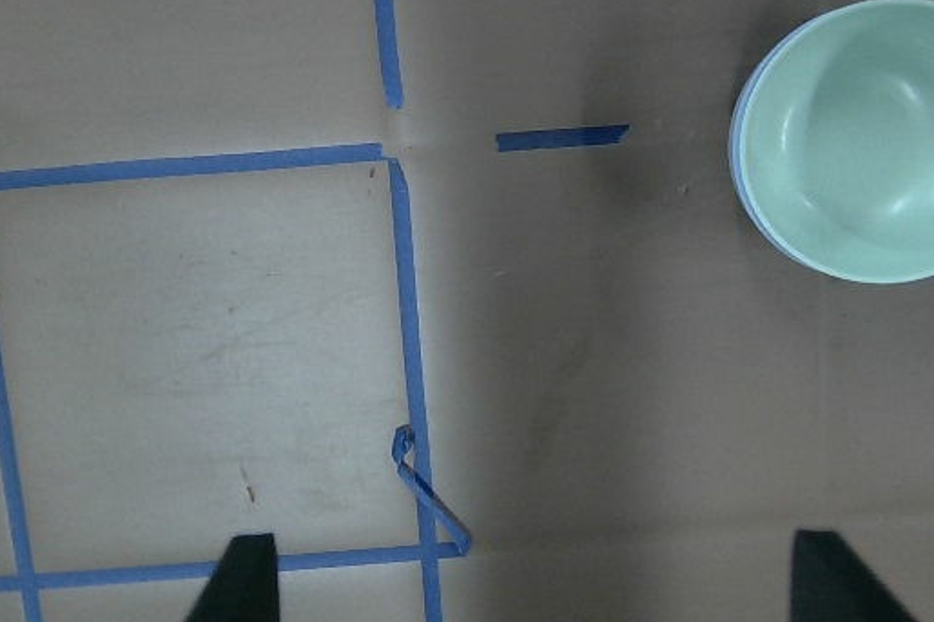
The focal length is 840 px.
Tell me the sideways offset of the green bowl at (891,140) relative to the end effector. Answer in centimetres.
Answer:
right by 21.6 centimetres
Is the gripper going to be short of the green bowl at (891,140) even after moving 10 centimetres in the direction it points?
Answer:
yes
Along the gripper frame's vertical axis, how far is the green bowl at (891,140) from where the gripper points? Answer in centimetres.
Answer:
up by 7.9 centimetres
